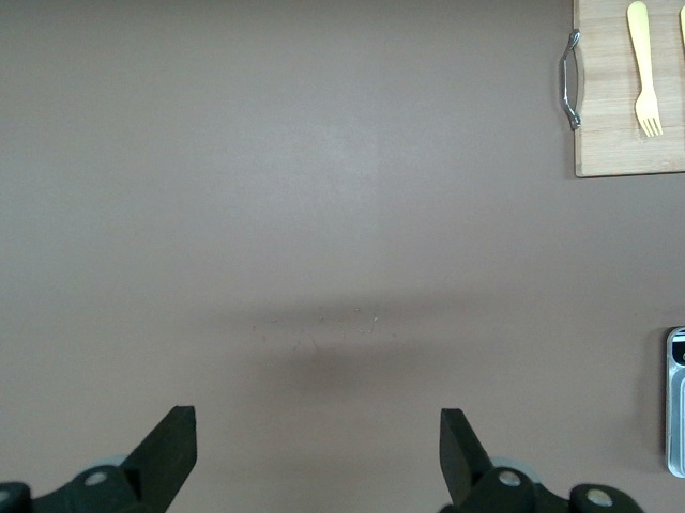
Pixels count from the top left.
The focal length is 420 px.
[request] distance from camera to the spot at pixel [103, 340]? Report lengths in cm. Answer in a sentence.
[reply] Looking through the camera, the spot at pixel [103, 340] is about 55 centimeters away.
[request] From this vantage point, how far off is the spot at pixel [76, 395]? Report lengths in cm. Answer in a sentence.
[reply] The distance between the lens and the spot at pixel [76, 395] is 56 centimeters.
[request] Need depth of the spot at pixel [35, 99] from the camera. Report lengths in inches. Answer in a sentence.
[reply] From the viewpoint of this photo, the spot at pixel [35, 99] is 20 inches away.
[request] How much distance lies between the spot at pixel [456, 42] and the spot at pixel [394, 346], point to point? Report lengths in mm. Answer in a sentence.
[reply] The spot at pixel [394, 346] lies at a distance from the spot at pixel [456, 42] of about 394 millimeters.
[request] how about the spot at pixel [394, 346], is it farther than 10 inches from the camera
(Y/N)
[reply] Y
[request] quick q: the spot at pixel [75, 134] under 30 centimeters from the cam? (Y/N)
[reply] N
